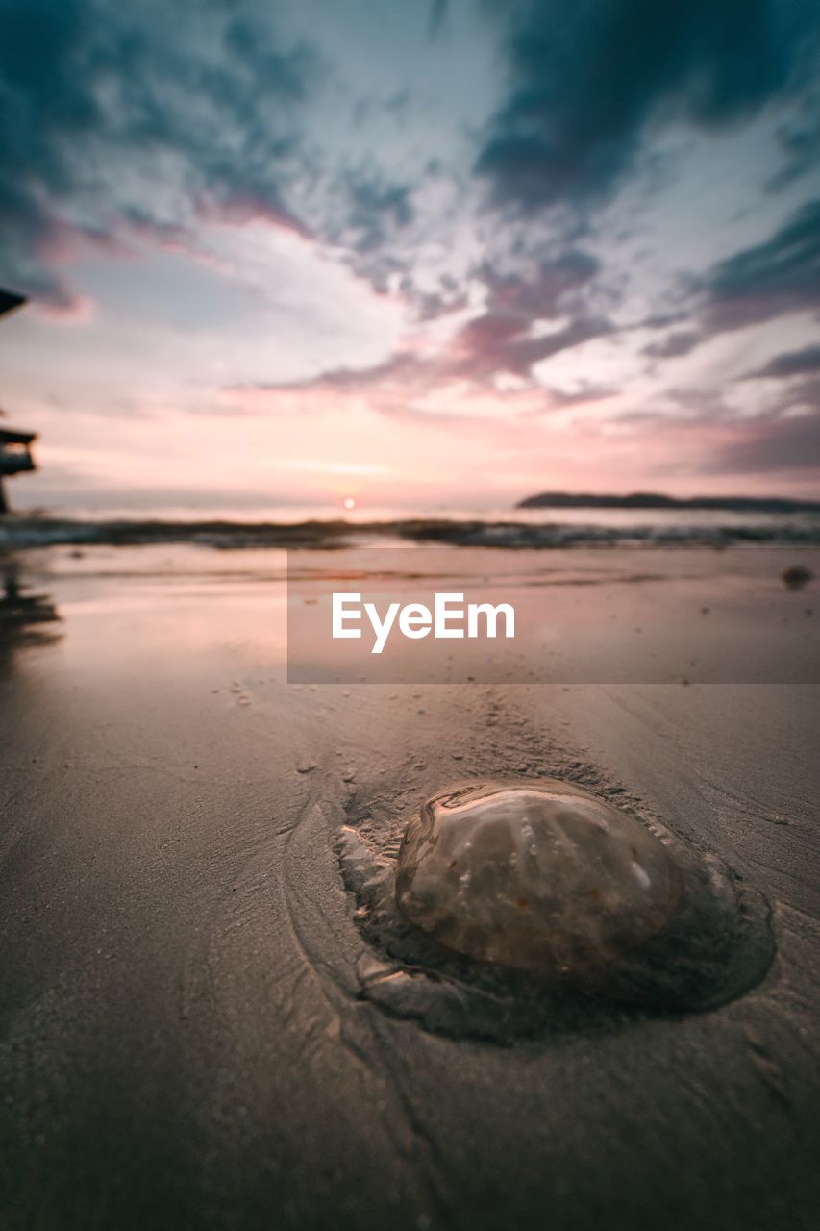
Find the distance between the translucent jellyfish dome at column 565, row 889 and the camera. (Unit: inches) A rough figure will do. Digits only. 15
